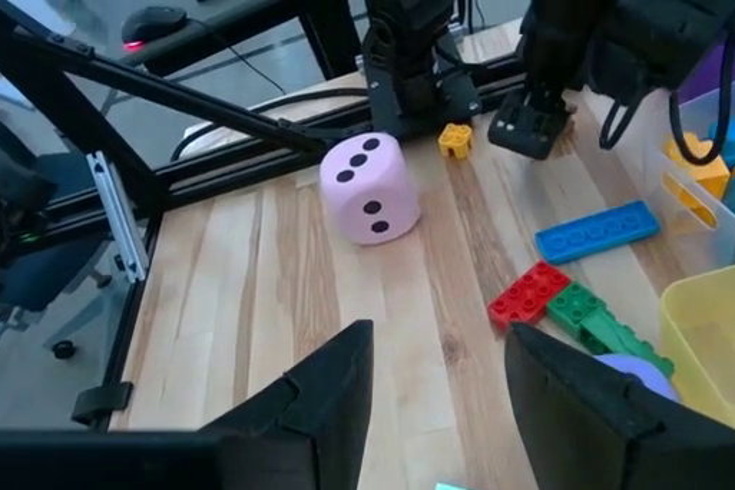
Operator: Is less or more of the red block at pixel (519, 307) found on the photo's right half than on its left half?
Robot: More.
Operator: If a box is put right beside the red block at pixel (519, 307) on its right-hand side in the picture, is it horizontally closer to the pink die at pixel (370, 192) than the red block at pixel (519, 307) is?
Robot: No.
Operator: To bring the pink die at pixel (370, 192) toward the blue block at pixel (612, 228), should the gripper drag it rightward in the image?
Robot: Yes.
